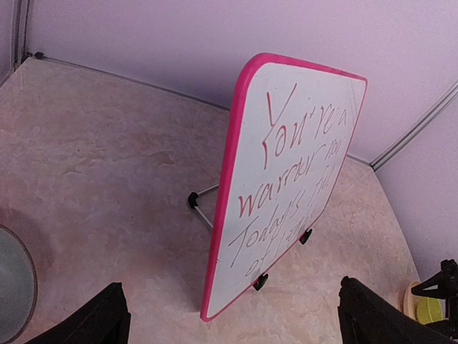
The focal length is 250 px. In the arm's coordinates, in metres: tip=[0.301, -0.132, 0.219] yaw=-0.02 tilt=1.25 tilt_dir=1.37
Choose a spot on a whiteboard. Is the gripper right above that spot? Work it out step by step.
Whiteboard: at (295, 112)
Going straight down, the gripper lands at: (141, 333)
Error right in the picture ~ 0.050 m
Error up in the picture ~ 0.140 m
Picture right, in the arm's axes = (cos(yaw), sin(yaw)) = (cos(-0.02), sin(-0.02)) = (1.000, -0.020)
Picture up, in the arm's axes = (-sin(yaw), cos(yaw)) = (0.020, 1.000)
Move = error right * picture right + error up * picture up = 0.050 * (1.000, -0.020) + 0.140 * (0.020, 1.000) = (0.053, 0.139) m
Target = tip + move = (0.301, -0.132) + (0.053, 0.139) = (0.354, 0.007) m
Length of the move = sqrt(0.053**2 + 0.139**2) = 0.149 m
Lined up (within 0.02 m)? 0.149 >= 0.02, so no
